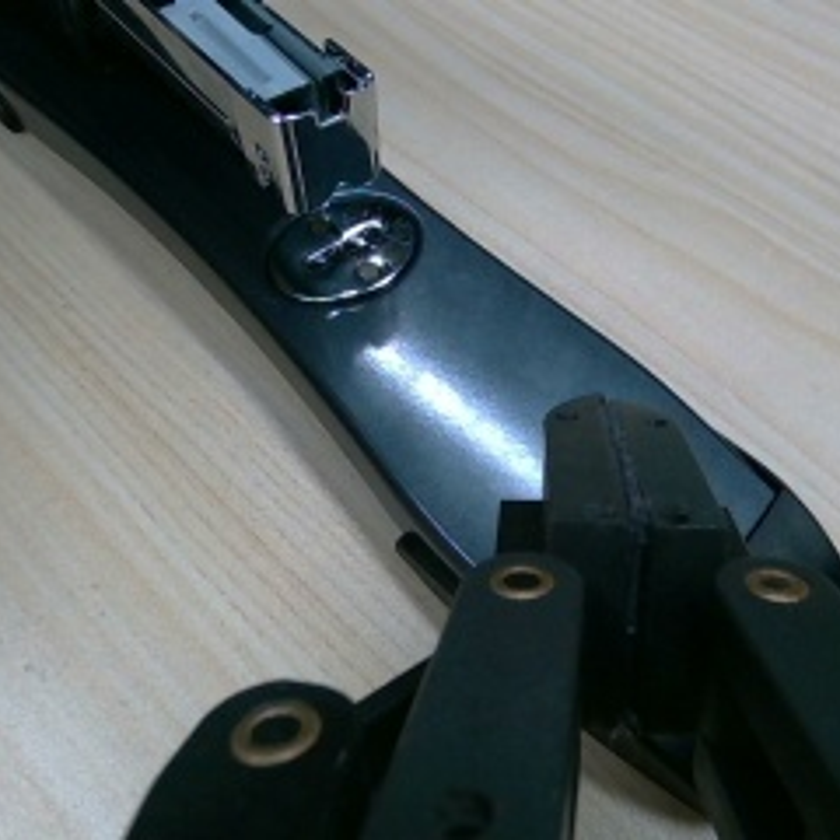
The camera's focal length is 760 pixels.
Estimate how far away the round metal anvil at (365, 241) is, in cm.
13.8
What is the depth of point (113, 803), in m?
0.101
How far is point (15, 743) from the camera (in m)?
0.104
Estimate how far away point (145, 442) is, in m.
0.130
